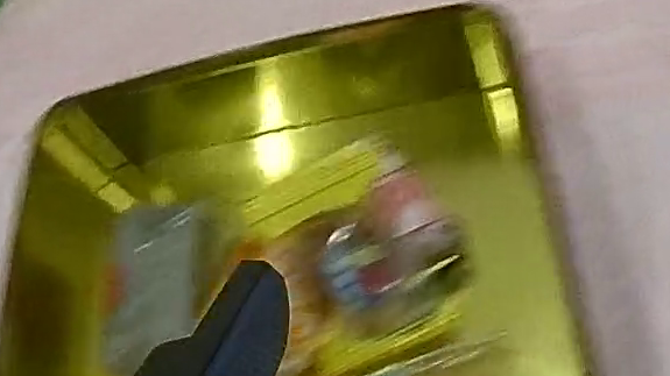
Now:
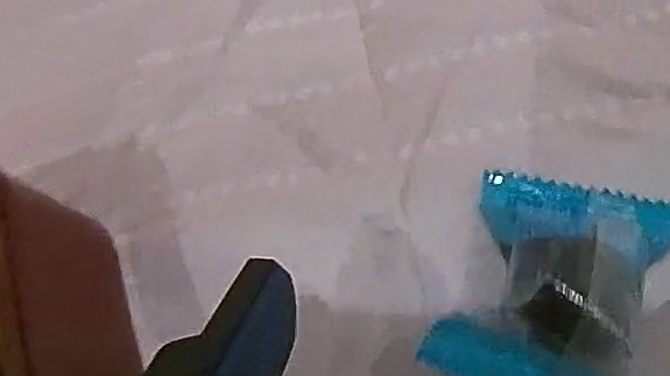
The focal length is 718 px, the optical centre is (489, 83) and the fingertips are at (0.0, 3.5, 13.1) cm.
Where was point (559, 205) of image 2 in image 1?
out of view
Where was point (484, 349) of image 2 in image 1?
out of view
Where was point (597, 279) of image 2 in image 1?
out of view
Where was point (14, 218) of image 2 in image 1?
[517, 53]
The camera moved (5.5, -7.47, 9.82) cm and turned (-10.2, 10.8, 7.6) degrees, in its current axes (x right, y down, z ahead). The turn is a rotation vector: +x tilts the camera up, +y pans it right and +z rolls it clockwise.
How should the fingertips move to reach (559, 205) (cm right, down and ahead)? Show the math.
Match in image 1: out of view, so can't triangulate
Depth ≈ 14.8 cm
Right of the camera = (x - centre x) * depth / focal length = (559 - 489) * 14.8 / 718 = 1.4 cm
Down from the camera = (y - centre y) * depth / focal length = (205 - 83) * 14.8 / 718 = 2.5 cm
From the fingertips = (right, down, depth) - fingertips = (1.4, 2.5, 14.8) - (0.0, 3.5, 13.1) = (1.4, -1.0, 1.7) cm
Between the fingers? no
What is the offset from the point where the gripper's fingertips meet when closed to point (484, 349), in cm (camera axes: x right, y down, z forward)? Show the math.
Match in image 1: out of view, so can't triangulate
Depth ≈ 12.6 cm
Right of the camera ≈ -0.1 cm
Down from the camera ≈ 4.9 cm
From the fingertips = (right, down, depth) - fingertips = (-0.1, 4.9, 12.6) - (0.0, 3.5, 13.1) = (-0.1, 1.4, -0.5) cm
Between the fingers? maybe
